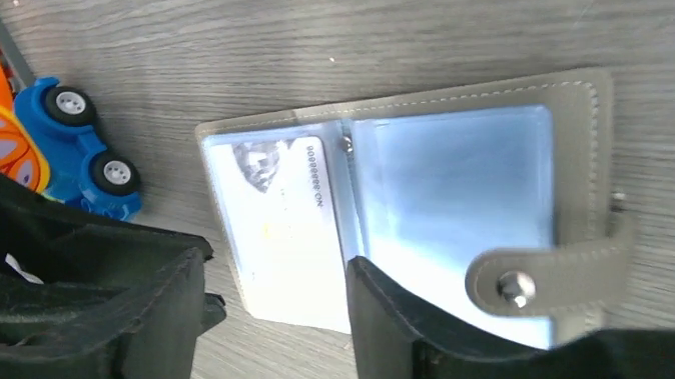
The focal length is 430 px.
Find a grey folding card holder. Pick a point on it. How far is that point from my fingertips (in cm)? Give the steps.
Where the fingertips would meet: pixel (273, 265), depth ≈ 14.9 cm
Grey folding card holder: pixel (465, 190), depth ≈ 14.1 cm
Forward = object depth - fingertip depth = 14.1 - 14.9 = -0.8 cm
Right of the fingertips ≈ 6.2 cm
Down from the fingertips ≈ -2.5 cm
Distance = sqrt(forward^2 + right^2 + down^2) = sqrt((-0.8)^2 + 6.2^2 + (-2.5)^2) = 6.7 cm
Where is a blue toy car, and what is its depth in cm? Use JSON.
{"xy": [93, 184], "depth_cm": 24.0}
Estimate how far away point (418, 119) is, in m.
0.144
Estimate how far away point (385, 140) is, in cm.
15.2
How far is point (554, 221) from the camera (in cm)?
13.4
